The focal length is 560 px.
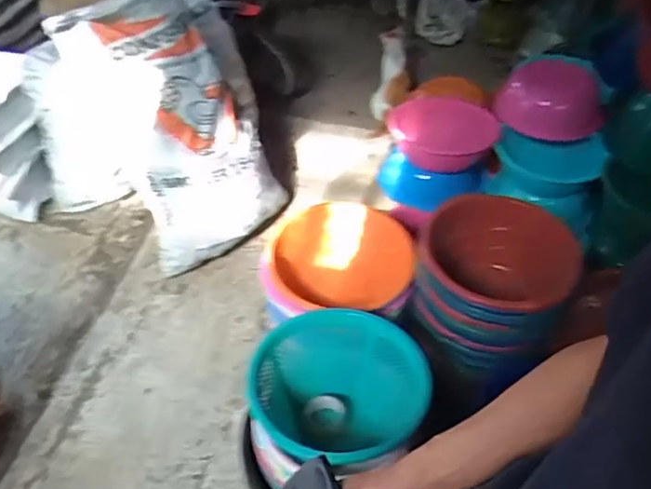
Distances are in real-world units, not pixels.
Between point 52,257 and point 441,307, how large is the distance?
142.0 centimetres

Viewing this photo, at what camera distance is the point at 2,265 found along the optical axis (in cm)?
188.0

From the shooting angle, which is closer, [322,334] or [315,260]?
[322,334]

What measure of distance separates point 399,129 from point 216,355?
900 mm

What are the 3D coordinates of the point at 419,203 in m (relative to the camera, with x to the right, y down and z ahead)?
(0.310, -0.134, 1.830)

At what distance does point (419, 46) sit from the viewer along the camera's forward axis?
2487 millimetres

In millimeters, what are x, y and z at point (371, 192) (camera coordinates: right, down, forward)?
(186, -211, 2258)

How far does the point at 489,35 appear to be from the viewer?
262.6 cm

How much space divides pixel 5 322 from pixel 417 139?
1380 mm

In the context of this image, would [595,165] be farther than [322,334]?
Yes

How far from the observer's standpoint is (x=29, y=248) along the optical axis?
6.101 feet

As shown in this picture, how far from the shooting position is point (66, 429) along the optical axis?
4.992 ft

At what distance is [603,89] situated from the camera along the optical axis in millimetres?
1721

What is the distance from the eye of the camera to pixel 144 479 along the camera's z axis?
4.647 ft

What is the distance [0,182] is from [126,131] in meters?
0.493

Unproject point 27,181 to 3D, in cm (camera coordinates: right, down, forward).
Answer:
(-102.5, -21.7, 189.6)

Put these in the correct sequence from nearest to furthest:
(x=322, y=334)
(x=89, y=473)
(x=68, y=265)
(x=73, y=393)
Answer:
(x=322, y=334) → (x=89, y=473) → (x=73, y=393) → (x=68, y=265)

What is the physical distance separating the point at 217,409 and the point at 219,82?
956 mm

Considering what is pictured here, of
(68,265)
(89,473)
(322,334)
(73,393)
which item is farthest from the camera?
(68,265)

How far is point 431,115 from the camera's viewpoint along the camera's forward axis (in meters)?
1.795

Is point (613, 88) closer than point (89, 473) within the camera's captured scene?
No

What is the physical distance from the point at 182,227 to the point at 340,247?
53.3 centimetres

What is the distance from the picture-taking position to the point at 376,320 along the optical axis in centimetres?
116.9
